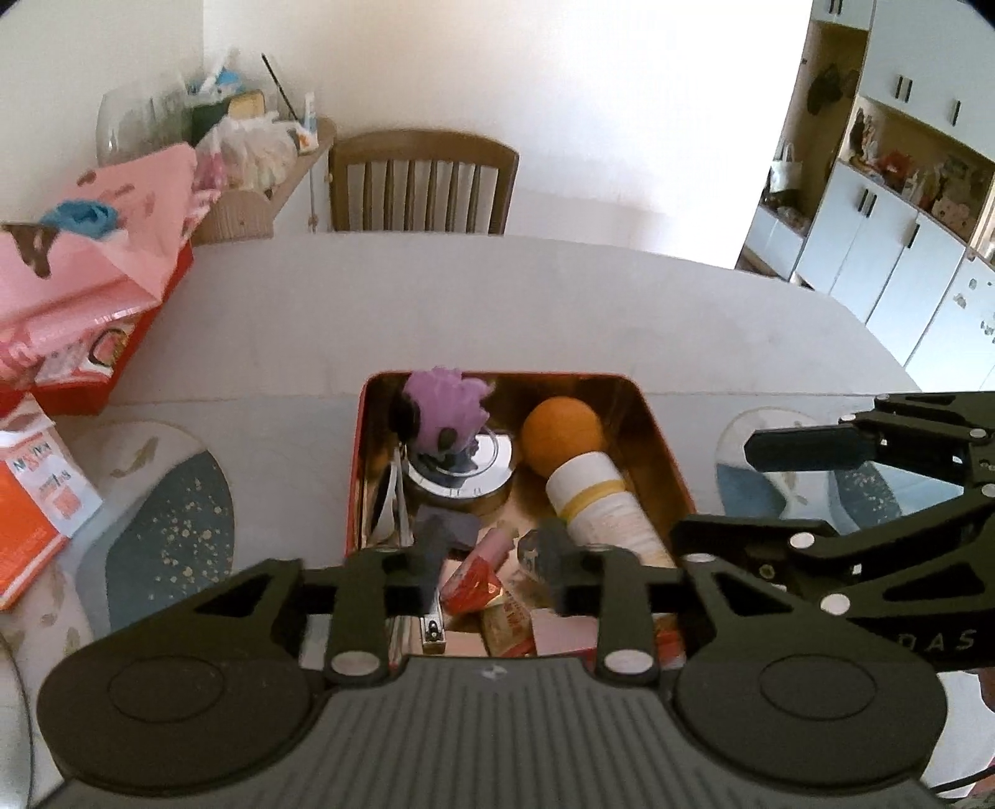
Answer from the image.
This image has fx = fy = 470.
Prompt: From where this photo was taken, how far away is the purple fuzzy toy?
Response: 25.3 cm

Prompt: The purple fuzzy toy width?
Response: 5.0 cm

